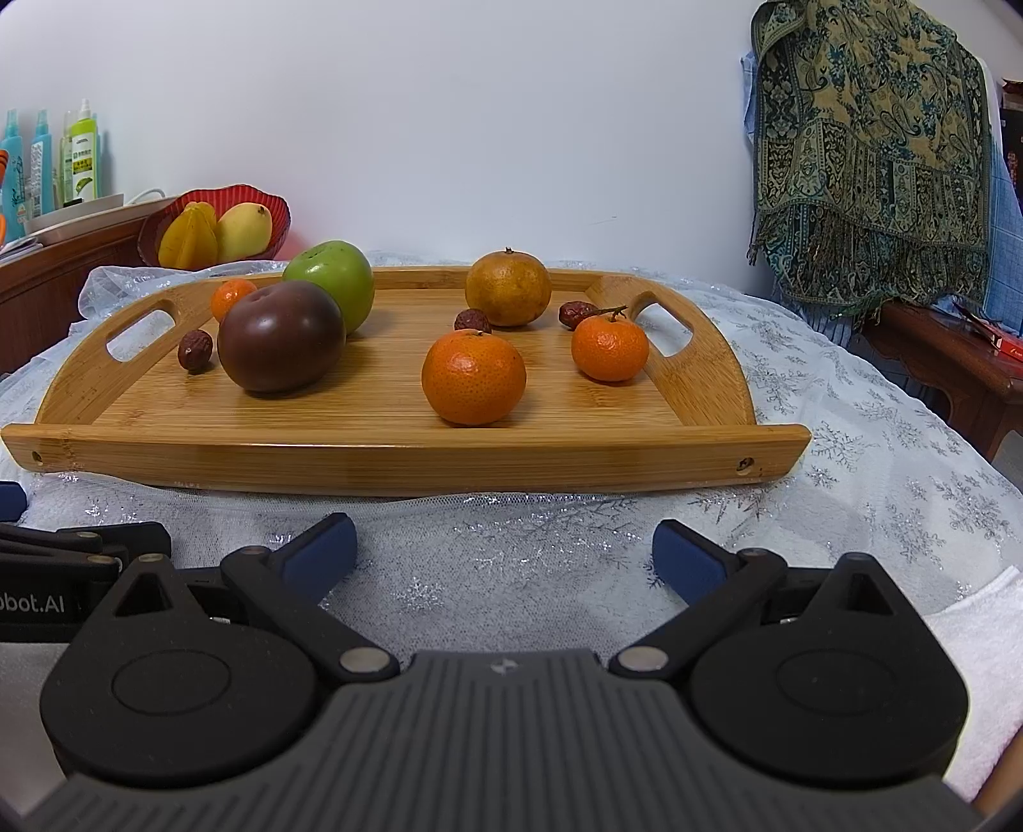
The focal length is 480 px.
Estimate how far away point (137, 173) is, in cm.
58.0
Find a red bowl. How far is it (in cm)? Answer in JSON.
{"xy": [225, 198], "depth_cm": 57.7}
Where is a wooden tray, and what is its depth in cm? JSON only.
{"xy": [651, 437], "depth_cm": 16.4}
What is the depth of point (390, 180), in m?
0.643
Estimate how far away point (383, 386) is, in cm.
22.9
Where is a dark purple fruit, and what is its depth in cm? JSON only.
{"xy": [282, 336], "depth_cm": 19.9}
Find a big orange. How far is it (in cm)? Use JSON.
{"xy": [474, 374], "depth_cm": 18.5}
